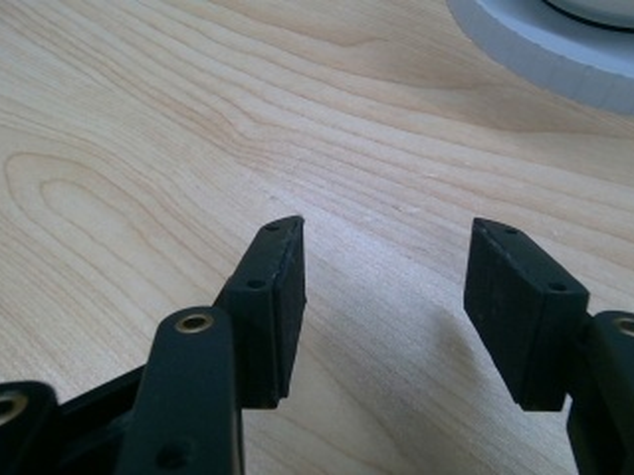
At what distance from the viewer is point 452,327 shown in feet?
0.374

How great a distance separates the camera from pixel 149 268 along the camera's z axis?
13.5 centimetres

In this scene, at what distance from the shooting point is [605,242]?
12.1 centimetres

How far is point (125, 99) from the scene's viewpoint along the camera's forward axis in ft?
0.577

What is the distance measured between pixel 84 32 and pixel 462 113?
173 mm

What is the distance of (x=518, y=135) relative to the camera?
0.146m

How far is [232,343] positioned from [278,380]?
0.017 m

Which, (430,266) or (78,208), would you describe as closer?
(430,266)

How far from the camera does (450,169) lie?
0.464 feet

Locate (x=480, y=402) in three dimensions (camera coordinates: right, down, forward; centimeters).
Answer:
(4.1, 4.1, 10.4)

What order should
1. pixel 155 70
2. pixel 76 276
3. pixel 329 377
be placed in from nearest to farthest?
1. pixel 329 377
2. pixel 76 276
3. pixel 155 70

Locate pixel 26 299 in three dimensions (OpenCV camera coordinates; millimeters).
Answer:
(-85, 18, 134)

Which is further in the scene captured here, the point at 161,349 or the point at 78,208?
the point at 78,208

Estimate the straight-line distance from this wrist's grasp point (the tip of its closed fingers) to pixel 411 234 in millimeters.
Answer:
23

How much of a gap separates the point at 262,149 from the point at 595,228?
112 millimetres

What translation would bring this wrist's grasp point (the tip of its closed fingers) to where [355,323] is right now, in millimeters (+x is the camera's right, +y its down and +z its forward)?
(-7, 17, 7)

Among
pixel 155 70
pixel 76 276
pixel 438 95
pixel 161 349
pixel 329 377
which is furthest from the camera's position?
pixel 155 70

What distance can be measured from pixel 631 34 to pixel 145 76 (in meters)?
0.189

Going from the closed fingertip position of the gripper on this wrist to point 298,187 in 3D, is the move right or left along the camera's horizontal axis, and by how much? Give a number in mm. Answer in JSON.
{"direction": "left", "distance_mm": 24}

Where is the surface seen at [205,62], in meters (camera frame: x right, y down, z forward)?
(-0.046, -0.073, 0.183)

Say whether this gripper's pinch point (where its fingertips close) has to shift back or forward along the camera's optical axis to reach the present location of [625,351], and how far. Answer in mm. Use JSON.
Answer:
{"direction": "back", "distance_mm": 54}

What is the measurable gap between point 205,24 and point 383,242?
13.8cm

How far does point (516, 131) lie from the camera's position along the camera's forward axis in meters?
0.147

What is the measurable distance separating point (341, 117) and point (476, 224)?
81 mm

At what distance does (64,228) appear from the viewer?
0.146 metres

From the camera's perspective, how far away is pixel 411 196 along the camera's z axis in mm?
137

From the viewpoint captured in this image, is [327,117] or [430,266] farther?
[327,117]
